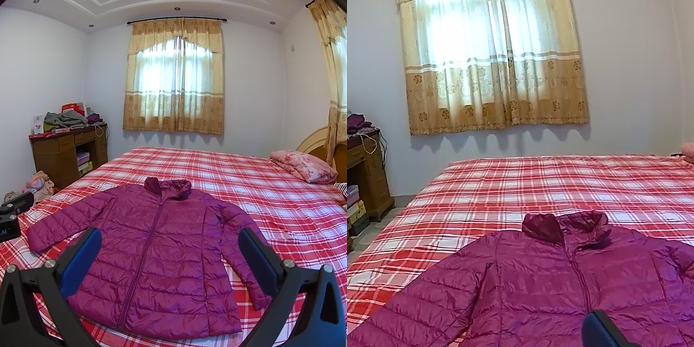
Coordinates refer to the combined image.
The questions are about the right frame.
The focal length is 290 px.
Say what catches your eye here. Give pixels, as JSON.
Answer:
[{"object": "curtained window", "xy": [490, 44]}]

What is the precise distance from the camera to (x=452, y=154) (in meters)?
2.507

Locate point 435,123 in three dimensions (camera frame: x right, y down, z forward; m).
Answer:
(-0.710, -0.445, 2.381)

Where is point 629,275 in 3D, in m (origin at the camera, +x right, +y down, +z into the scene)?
(0.220, 0.186, 0.510)

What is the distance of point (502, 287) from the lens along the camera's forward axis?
47.3 centimetres

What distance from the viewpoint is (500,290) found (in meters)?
0.467

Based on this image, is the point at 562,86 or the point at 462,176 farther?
the point at 562,86

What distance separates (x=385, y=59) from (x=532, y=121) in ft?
4.668

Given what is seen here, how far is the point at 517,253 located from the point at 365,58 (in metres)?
2.528

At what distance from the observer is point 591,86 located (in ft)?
7.551

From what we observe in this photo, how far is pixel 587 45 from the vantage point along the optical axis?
7.265 feet

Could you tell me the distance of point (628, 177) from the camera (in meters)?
1.228

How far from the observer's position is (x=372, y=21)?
2.190 meters

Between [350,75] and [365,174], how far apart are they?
40.96 inches

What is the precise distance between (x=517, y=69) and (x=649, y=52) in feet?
3.841

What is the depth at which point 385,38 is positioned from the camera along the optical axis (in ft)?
7.332
